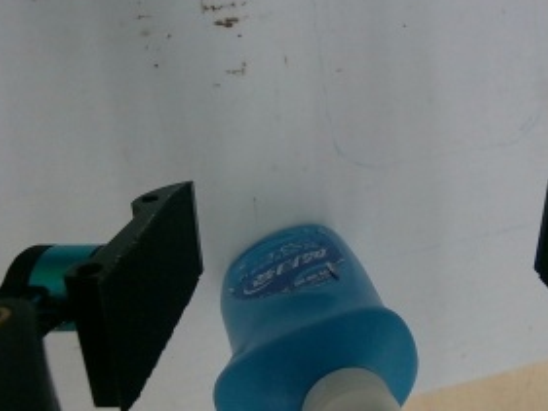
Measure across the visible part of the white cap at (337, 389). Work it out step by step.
Physical size ≈ 2.5 cm
Edges: (311, 389), (387, 389)
Apparent size = 387 − 311 = 76 px
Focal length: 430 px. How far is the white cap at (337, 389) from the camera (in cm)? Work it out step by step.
Depth = focal length × physical size / apparent size = 430 × 2.5 / 76 = 14.1 cm
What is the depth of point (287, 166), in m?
0.313
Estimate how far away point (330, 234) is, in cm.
29.1
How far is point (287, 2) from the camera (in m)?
0.300
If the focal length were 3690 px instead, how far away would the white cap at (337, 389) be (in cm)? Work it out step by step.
Depth = focal length × physical size / apparent size = 3690 × 2.5 / 76 = 121.4 cm
